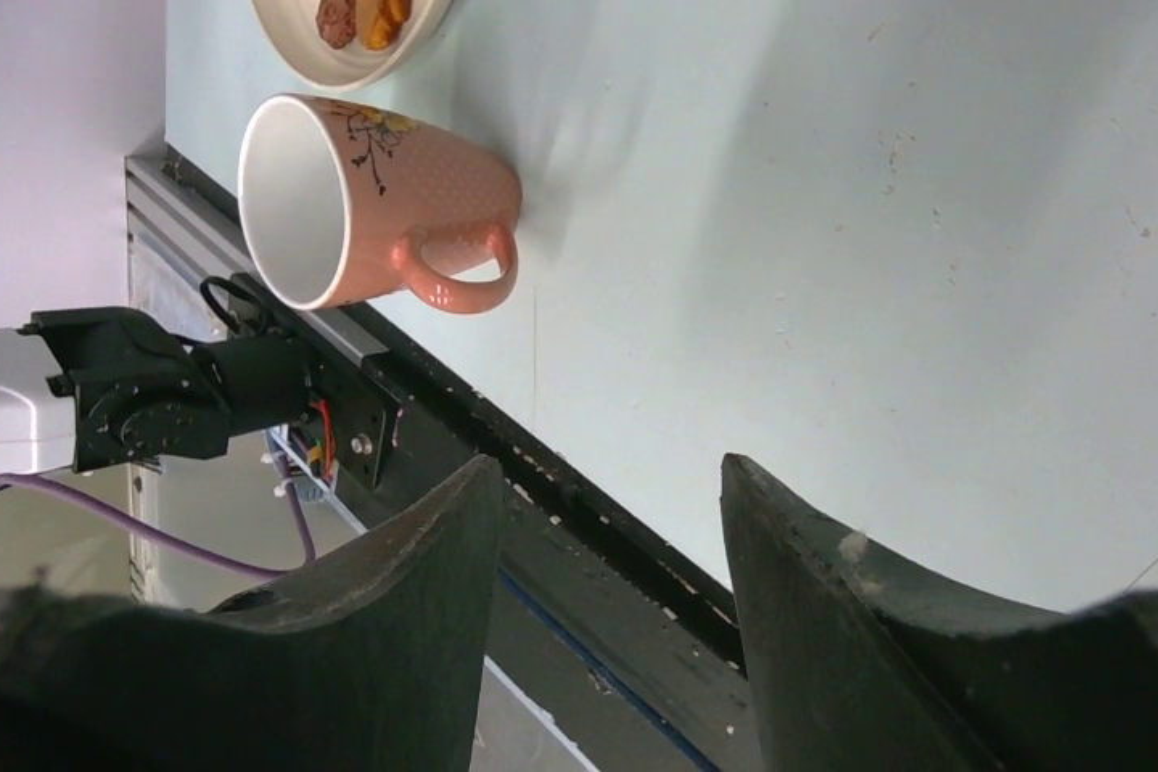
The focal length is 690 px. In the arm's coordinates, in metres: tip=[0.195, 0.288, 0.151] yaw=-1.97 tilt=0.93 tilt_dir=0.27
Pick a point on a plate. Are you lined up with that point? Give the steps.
Plate: at (335, 71)
Where the gripper would land if lowered vertically: (848, 377)
Error right in the picture ≈ -0.285 m
Error up in the picture ≈ 0.141 m
Picture right, in the arm's axes = (cos(yaw), sin(yaw)) = (cos(-1.97), sin(-1.97)) = (-0.389, -0.921)
Picture up, in the arm's axes = (-sin(yaw), cos(yaw)) = (0.921, -0.389)
Move = error right × picture right + error up × picture up = -0.285 × (-0.389, -0.921) + 0.141 × (0.921, -0.389) = (0.241, 0.208) m
New position = tip + move = (0.195, 0.288) + (0.241, 0.208) = (0.436, 0.496) m
Length of the move = √(0.241² + 0.208²) = 0.318 m
Lined up (within 0.02 m)? 0.318 ≥ 0.02, so no
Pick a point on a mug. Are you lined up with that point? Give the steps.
Mug: at (378, 200)
Where the gripper would land if lowered vertically: (848, 377)
Error right in the picture ≈ -0.143 m
Error up in the picture ≈ 0.063 m
Picture right, in the arm's axes = (cos(yaw), sin(yaw)) = (cos(-1.97), sin(-1.97)) = (-0.389, -0.921)
Picture up, in the arm's axes = (-sin(yaw), cos(yaw)) = (0.921, -0.389)
Move = error right × picture right + error up × picture up = -0.143 × (-0.389, -0.921) + 0.063 × (0.921, -0.389) = (0.114, 0.107) m
New position = tip + move = (0.195, 0.288) + (0.114, 0.107) = (0.309, 0.395) m
Length of the move = √(0.114² + 0.107²) = 0.156 m
Lined up (within 0.02 m)? 0.156 ≥ 0.02, so no
